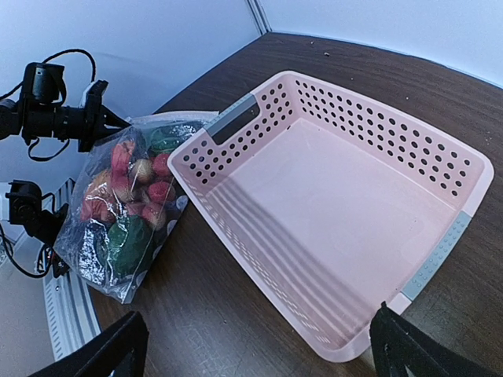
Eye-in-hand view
Q1. what is distance of the pink basket at (341, 199) to the camera
A1. About 29.5 cm.

Q2. left or right of the jaws: the pink basket at (341, 199)
A2. Right.

